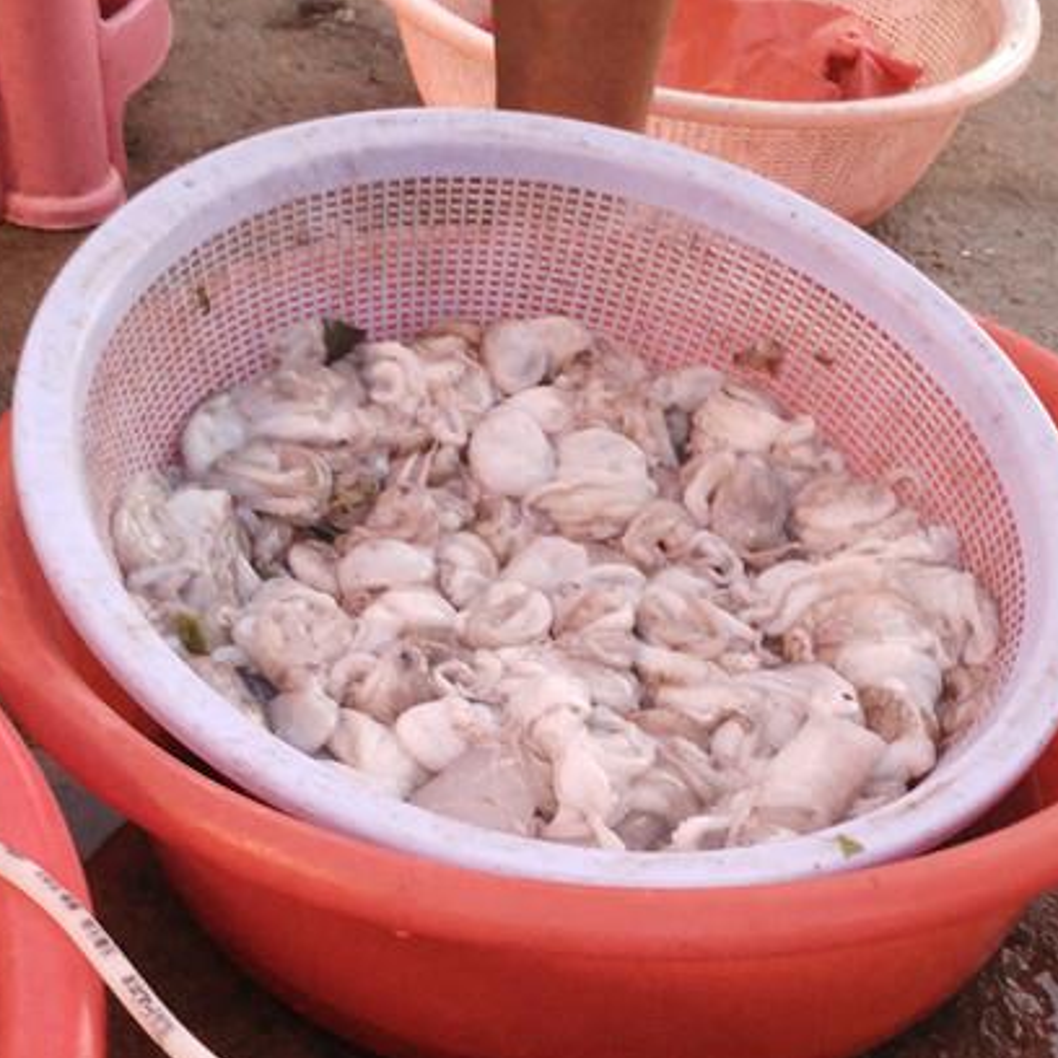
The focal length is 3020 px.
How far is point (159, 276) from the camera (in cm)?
119.8
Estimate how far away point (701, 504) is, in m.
1.294
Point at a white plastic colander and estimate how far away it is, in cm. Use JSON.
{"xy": [626, 286], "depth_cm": 132.2}
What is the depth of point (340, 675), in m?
1.185
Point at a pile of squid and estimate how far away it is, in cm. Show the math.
Pixel: (558, 589)
Edge pixels: (128, 491), (984, 680)
Span in the image = √((984 - 128)² + (680 - 491)²) = 877 px
Real span ≈ 35.9 cm
Distance = focal length × real span / span in the image = 3020 × 35.9 / 877 = 123.6 cm
